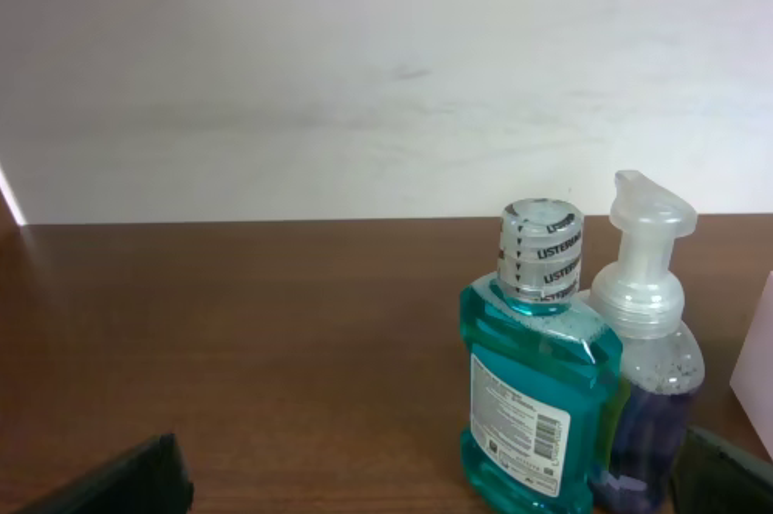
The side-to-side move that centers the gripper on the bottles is four centimetres to the right.
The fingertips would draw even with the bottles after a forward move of ten centimetres.
